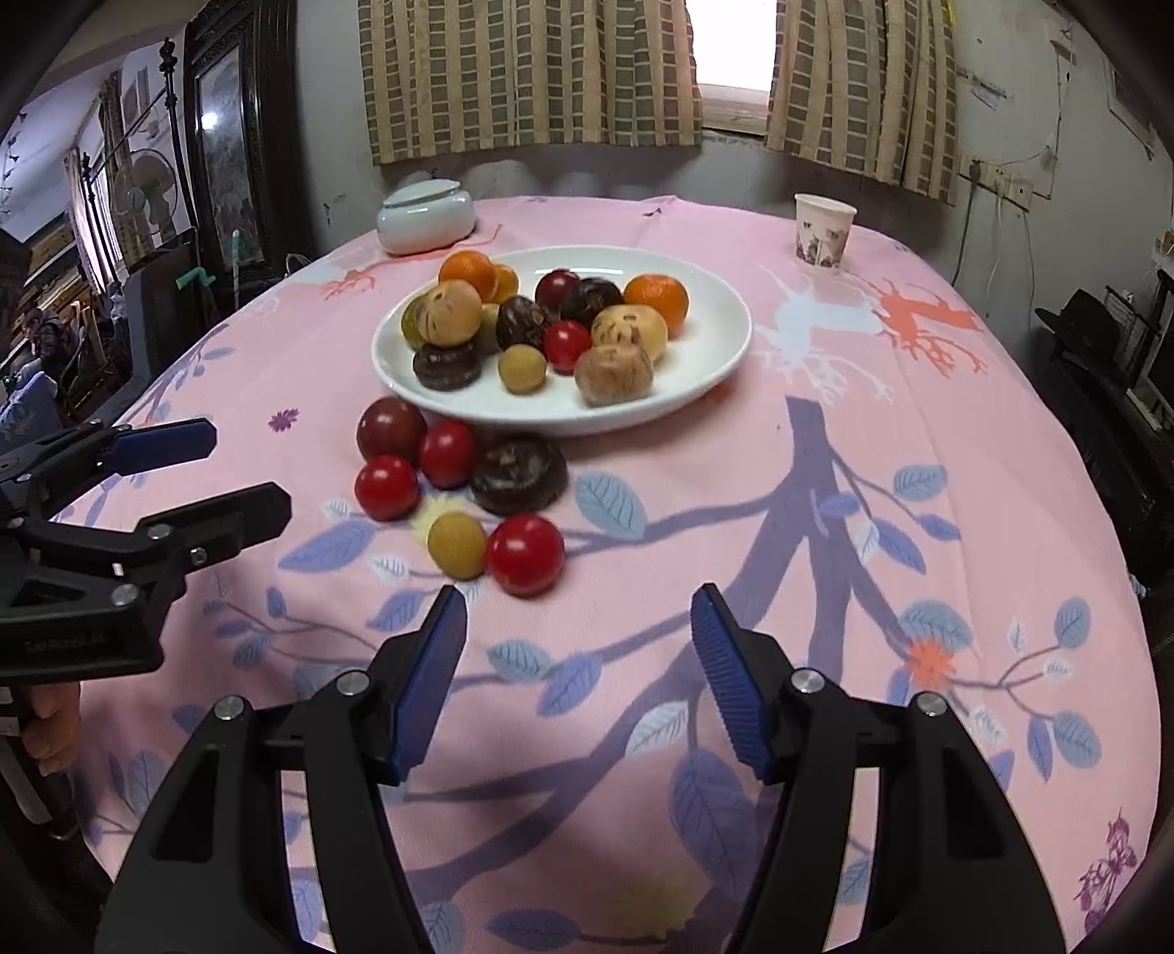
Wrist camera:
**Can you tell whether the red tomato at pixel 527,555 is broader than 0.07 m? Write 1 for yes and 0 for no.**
0

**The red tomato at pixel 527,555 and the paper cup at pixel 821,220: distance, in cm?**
About 45.6 cm apart.

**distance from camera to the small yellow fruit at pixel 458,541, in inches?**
About 6.9 in.

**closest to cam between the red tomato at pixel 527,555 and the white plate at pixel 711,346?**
The red tomato, by the look of it.

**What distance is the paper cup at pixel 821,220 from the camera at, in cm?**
Its depth is about 36.9 cm.

